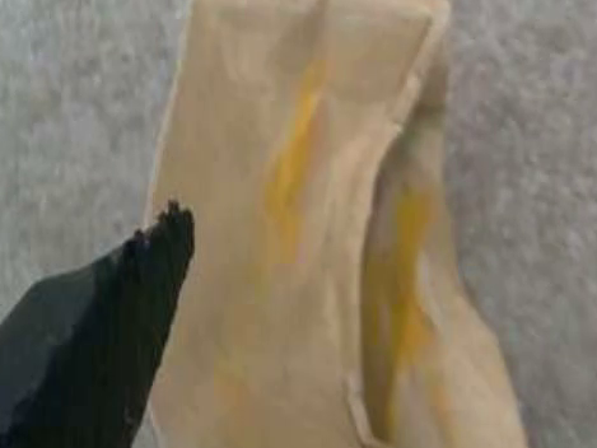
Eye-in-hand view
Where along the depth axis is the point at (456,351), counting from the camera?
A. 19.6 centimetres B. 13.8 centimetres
A
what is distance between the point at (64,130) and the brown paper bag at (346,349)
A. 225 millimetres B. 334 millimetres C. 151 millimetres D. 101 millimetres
C
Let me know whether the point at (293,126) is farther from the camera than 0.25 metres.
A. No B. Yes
A
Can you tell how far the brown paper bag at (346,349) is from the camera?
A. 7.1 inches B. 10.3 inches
A
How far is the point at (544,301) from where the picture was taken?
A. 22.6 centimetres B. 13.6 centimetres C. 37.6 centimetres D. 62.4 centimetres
A
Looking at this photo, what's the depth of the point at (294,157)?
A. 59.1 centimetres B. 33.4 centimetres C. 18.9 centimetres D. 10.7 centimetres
C
